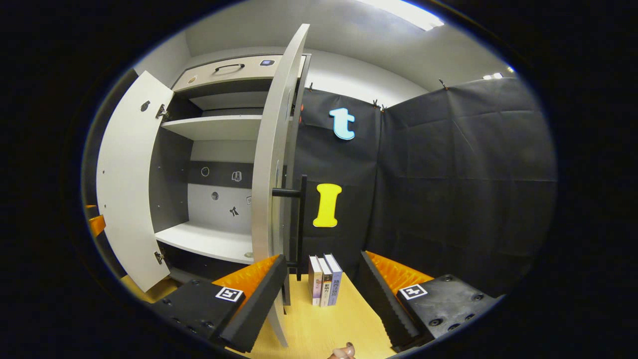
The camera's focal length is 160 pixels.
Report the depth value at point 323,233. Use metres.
1.045 m
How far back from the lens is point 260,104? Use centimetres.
57.5 cm
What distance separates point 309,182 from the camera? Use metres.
1.029 m
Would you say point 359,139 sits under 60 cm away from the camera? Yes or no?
no
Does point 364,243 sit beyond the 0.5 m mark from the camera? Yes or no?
yes
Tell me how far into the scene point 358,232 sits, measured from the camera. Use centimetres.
109.9 cm
